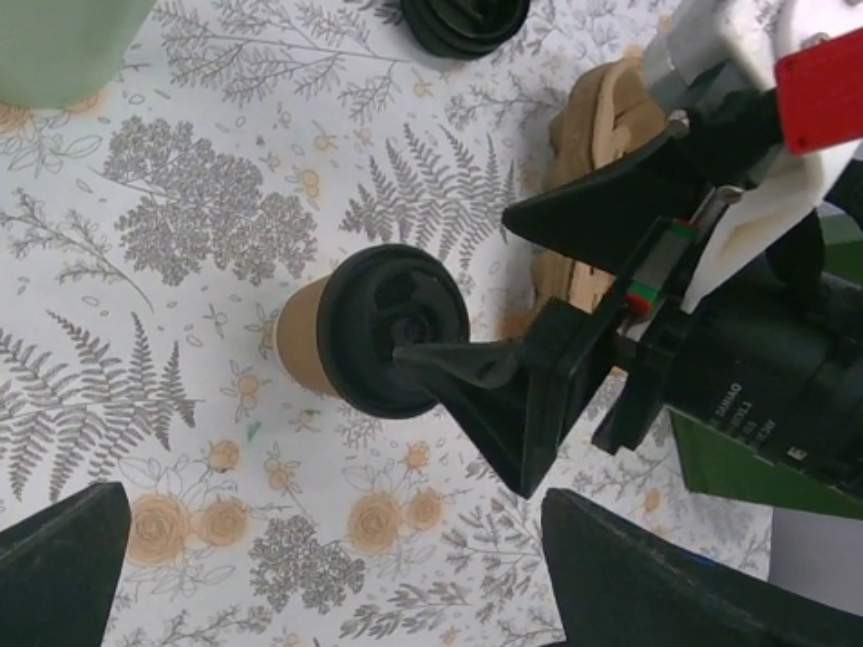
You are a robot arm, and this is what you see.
From the camera's view, which side of the black lid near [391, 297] should I push, right or left, to slide it toward the cup?
Right
After swapping the positions of the cup and the black lid in an editor, which side of the black lid is the cup on, right or left?
Right
Cropping slivers off the image's lower edge, which object is lost sooner, the cup or the black lid?
The black lid
